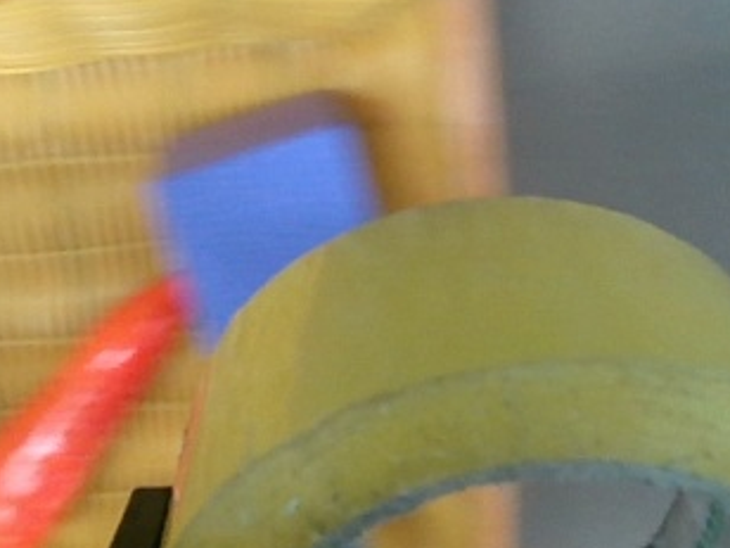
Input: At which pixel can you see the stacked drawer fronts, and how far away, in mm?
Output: Can't see any stacked drawer fronts.
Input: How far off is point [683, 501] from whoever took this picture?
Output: About 180 millimeters.
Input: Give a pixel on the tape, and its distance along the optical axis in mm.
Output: [560, 461], 112 millimeters
